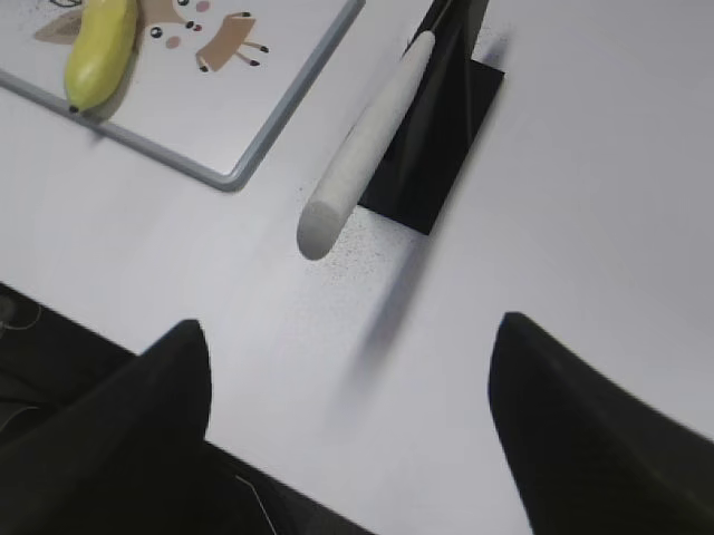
Let me know the depth of the surface at (541, 94). No need to be exact. Reply in plain English.
Answer: The camera is 42 centimeters from the surface at (541, 94).
More than 20 centimeters between the camera and the surface at (268, 390)?
Answer: yes
Find out if the surface at (582, 368) is farther than 19 centimeters from the camera
Answer: no
I'd like the distance from the camera to the surface at (142, 332). No need to be exact. Reply in plain English.
Answer: I'd estimate 35 centimeters.
What distance separates the surface at (90, 227) from the camera? No need to be exact. Reply in plain English.
Answer: Somewhere near 37 centimeters.
Does the surface at (20, 196) fall at a range of less than 15 centimeters from the camera?
Answer: no
Tell me the distance from the viewpoint to the surface at (176, 479). No need to be exact. Reply in plain English.
Answer: The camera is 10 centimeters from the surface at (176, 479).
